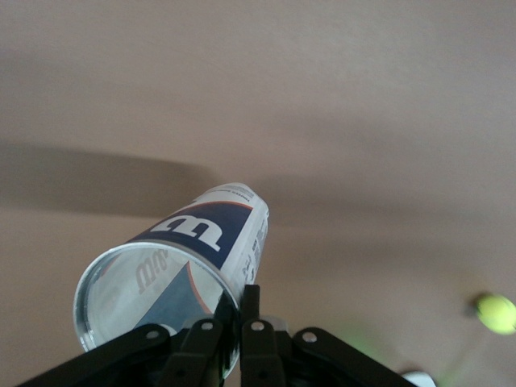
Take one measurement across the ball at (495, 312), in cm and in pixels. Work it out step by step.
True size ≈ 7.4 cm
Edge pixels: (495, 294), (495, 332)
Apparent size = 332 - 294 = 38 px
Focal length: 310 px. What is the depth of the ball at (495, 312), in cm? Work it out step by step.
Depth = focal length · true size / apparent size = 310 · 7.4 / 38 = 60.4 cm
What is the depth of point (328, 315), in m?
0.557
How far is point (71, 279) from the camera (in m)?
0.415
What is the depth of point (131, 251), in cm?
18.0
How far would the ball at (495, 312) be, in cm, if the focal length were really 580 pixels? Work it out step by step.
Depth = focal length · true size / apparent size = 580 · 7.4 / 38 = 112.9 cm
